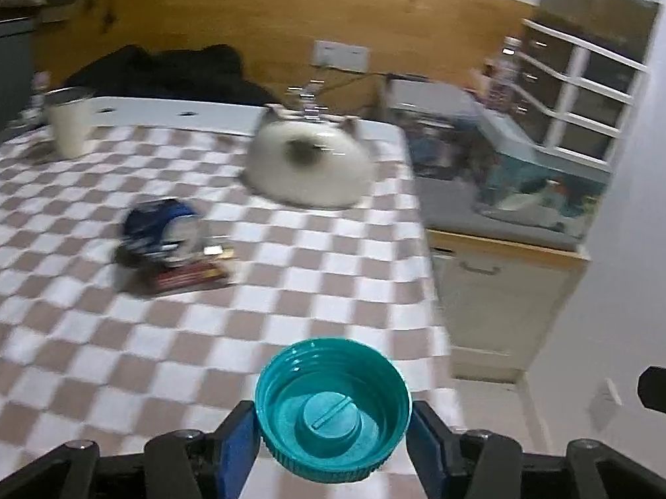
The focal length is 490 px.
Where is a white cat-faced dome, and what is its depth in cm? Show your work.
Position in the image: (305, 169)
Endpoints: (250, 143), (373, 170)
Span in the image = √((373 − 250)² + (170 − 143)²) = 126 px
True span ≈ 17.1 cm
Distance = focal length × true span ÷ span in the image = 490 × 17.1 ÷ 126 = 66.5 cm
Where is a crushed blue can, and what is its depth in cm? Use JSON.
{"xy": [159, 228], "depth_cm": 43.9}
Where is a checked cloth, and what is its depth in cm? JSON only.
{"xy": [4, 332], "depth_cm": 38.7}
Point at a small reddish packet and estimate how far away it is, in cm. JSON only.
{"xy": [189, 274], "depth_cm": 47.2}
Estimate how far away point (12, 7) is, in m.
1.217
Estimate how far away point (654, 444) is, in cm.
80.4
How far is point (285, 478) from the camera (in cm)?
32.9
